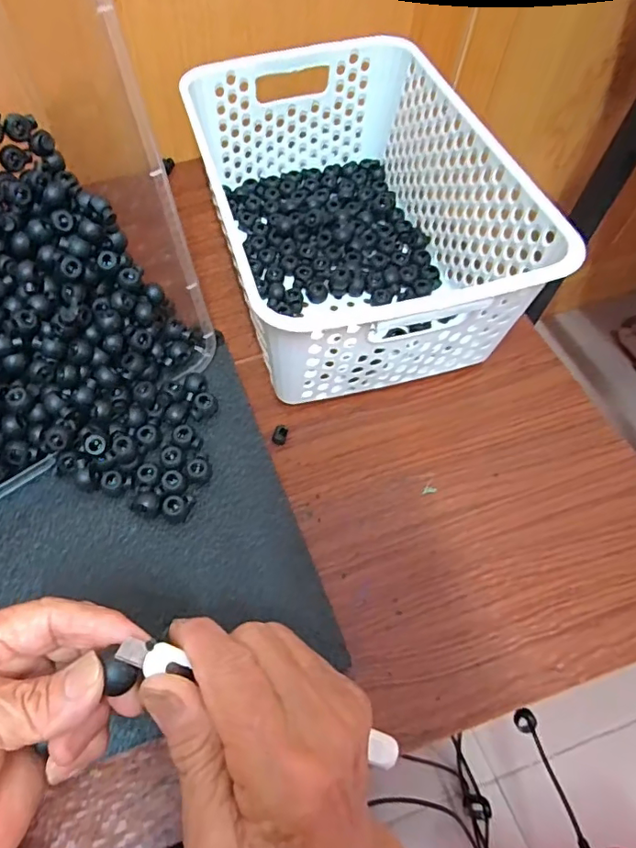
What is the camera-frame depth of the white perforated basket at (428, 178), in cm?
41.4
